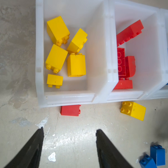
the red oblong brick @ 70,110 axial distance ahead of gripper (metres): 0.087
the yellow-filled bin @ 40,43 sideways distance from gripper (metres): left 0.044
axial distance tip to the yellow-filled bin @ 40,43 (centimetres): 7.9
